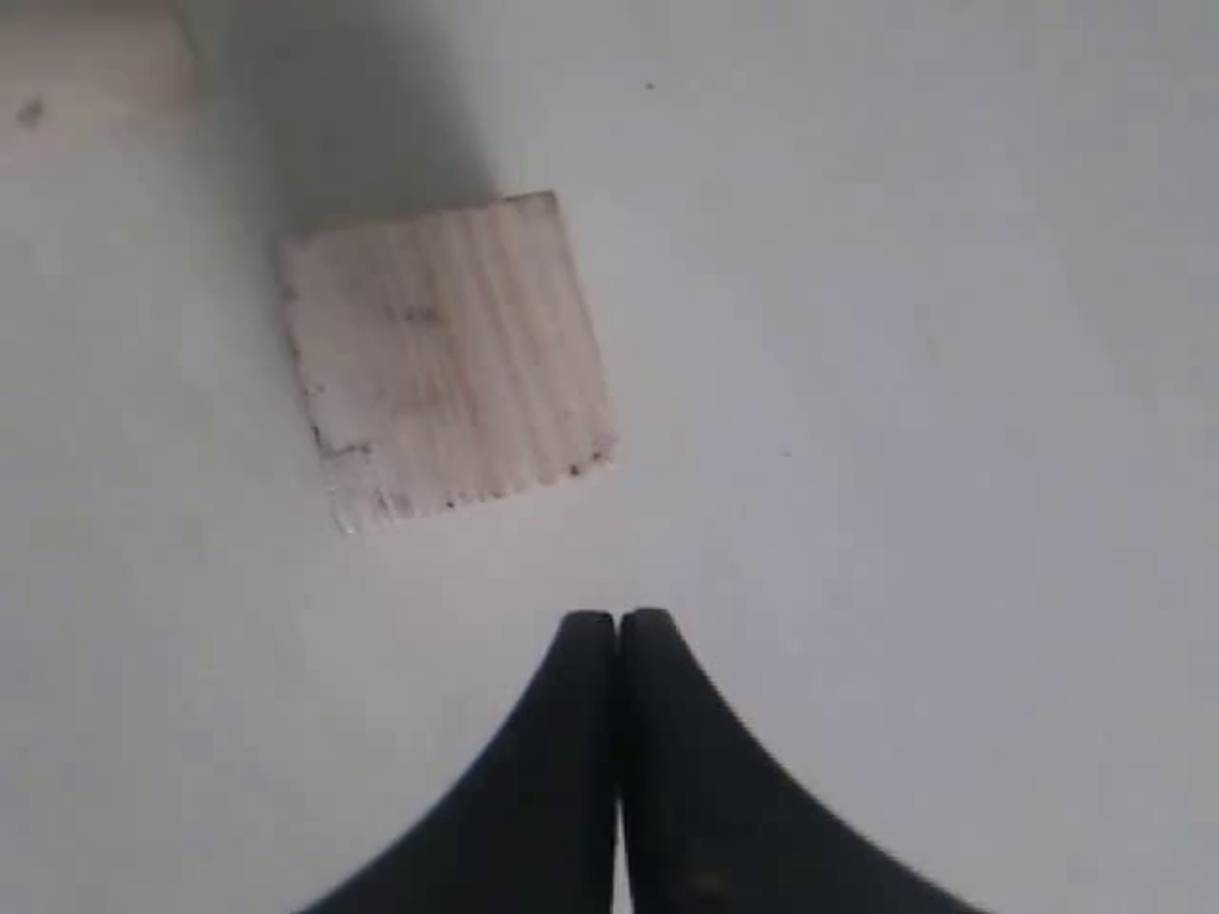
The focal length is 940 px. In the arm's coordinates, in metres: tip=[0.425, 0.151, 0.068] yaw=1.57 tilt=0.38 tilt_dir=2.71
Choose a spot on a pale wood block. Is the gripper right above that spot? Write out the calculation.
Pale wood block: at (442, 328)
Going straight down, the gripper lands at: (542, 569)
Offset right in the picture ≈ -0.023 m
Offset up in the picture ≈ 0.047 m
Picture right, in the arm's axes = (cos(yaw), sin(yaw)) = (cos(1.57), sin(1.57)) = (0.001, 1.000)
Picture up, in the arm's axes = (-sin(yaw), cos(yaw)) = (-1.000, 0.001)
Move = offset right × picture right + offset up × picture up = -0.023 × (0.001, 1.000) + 0.047 × (-1.000, 0.001) = (-0.047, -0.023) m
Goal = tip + move = (0.425, 0.151) + (-0.047, -0.023) = (0.378, 0.128) m
Length of the move = √((-0.047)² + (-0.023)²) = 0.052 m
Lined up (within 0.02 m)? 0.052 ≥ 0.02, so no
